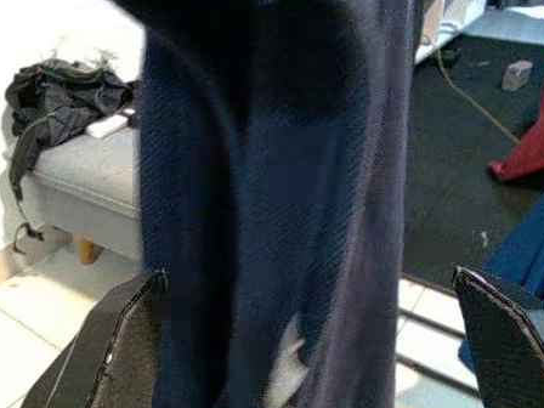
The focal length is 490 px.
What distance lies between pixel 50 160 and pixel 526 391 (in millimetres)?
1046

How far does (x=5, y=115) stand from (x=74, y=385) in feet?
3.762

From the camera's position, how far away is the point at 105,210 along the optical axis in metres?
0.923

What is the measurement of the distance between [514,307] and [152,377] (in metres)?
0.070

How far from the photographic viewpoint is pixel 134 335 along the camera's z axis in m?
0.086

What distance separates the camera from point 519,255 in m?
0.596

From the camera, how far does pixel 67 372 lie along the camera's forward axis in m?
0.075

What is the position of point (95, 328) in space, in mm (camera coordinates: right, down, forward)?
(-30, 21, 83)

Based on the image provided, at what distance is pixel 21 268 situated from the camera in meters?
1.191

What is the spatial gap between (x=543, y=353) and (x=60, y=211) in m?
1.066

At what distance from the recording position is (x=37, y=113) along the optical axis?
1.020 meters

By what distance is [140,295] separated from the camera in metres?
0.092

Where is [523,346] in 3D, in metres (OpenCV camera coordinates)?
(0.043, 0.024, 0.083)

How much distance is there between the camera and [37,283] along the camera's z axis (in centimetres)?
117.6

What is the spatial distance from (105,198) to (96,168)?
3.47 inches

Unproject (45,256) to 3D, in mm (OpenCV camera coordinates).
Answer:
(-575, 134, 1242)

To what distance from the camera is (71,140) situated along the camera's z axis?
1049mm
